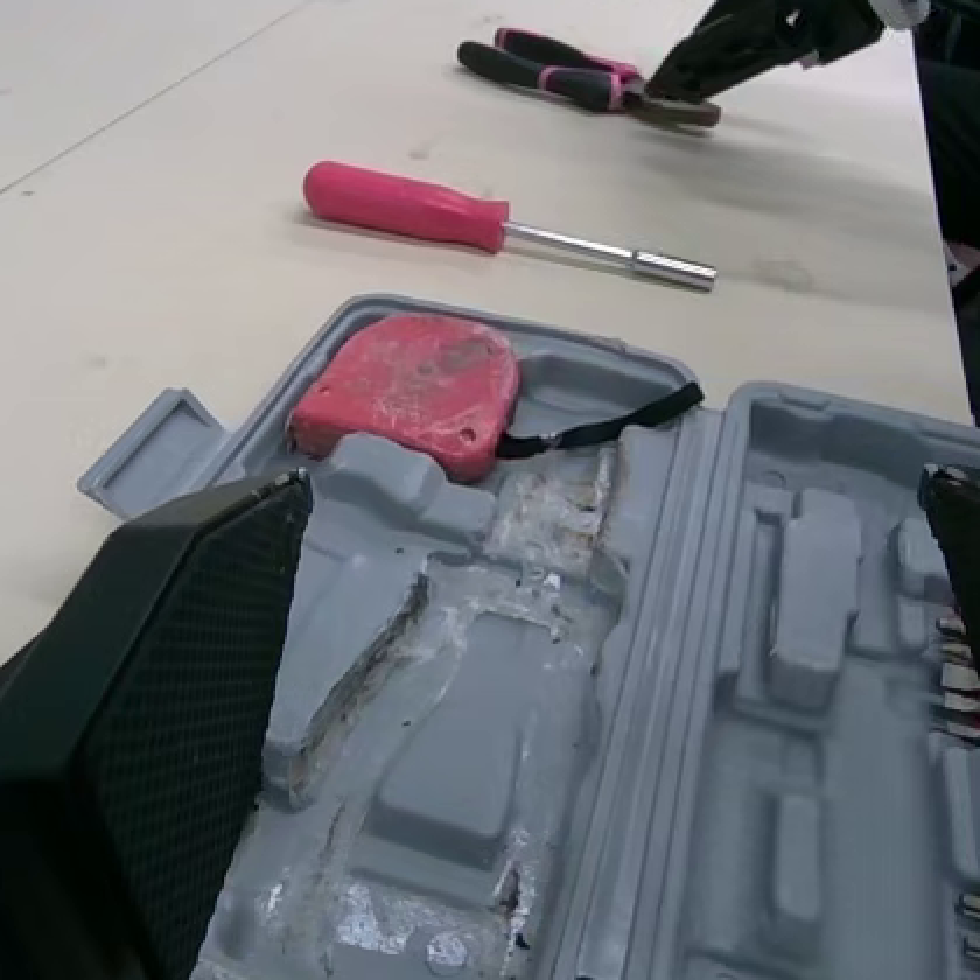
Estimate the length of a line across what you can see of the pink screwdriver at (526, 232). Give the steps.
Real span ≈ 17.2 cm
Endpoints: (305, 185), (715, 274)
Apparent span = √((715 - 305)² + (274 - 185)²) = 420 px
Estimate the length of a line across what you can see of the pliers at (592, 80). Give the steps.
Real span ≈ 15.4 cm
Endpoints: (463, 42), (718, 118)
Apparent span = √((718 - 463)² + (118 - 42)²) = 266 px
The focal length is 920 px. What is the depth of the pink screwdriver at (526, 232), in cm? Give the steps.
Distance = focal length × real span / apparent span = 920 × 17.2 / 420 = 37.7 cm
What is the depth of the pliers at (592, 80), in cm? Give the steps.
Distance = focal length × real span / apparent span = 920 × 15.4 / 266 = 53.3 cm
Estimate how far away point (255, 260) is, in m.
0.359
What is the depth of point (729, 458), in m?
0.261
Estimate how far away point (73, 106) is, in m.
0.451
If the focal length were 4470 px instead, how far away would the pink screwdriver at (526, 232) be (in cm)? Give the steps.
Distance = focal length × real span / apparent span = 4470 × 17.2 / 420 = 183.1 cm
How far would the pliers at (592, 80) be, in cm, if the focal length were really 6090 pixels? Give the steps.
Distance = focal length × real span / apparent span = 6090 × 15.4 / 266 = 352.6 cm
